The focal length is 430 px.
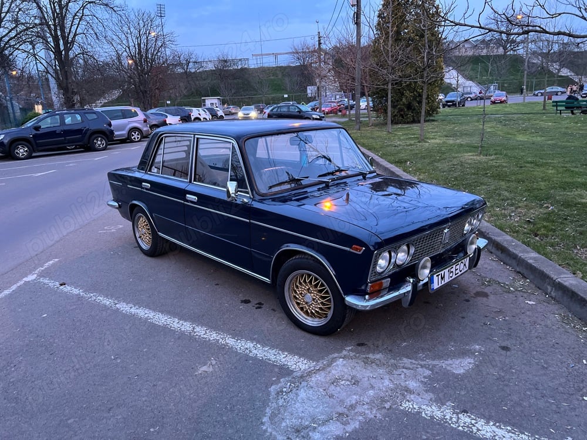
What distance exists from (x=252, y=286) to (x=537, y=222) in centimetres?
386

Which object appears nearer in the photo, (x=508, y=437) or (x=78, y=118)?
(x=508, y=437)

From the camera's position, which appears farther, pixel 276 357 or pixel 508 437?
pixel 276 357

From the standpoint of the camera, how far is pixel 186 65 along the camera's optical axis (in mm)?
70375

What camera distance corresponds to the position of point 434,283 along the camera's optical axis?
3.50 metres

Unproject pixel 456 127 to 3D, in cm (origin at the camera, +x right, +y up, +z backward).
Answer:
(730, 413, -1925)

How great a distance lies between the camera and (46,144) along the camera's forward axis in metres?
17.5

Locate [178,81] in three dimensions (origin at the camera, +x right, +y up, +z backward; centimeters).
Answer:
(-1777, 2138, -6644)

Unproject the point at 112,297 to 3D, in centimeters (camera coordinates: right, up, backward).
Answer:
(-188, -81, -448)

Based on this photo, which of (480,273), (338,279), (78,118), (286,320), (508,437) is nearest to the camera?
(508,437)

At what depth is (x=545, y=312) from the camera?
3857 millimetres

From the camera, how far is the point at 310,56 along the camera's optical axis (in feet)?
138

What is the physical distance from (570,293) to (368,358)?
2.05 m

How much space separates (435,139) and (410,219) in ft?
41.9

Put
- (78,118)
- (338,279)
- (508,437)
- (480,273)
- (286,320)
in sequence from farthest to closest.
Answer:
(78,118) → (480,273) → (286,320) → (338,279) → (508,437)

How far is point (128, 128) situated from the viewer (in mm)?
21578

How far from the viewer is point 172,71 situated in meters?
53.5

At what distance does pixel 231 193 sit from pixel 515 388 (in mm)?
2623

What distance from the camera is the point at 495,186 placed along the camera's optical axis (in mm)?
7504

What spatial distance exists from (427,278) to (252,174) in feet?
5.82

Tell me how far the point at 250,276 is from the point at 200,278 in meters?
1.04

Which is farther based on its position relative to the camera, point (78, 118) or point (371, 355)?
point (78, 118)

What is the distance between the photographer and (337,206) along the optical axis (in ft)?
11.6
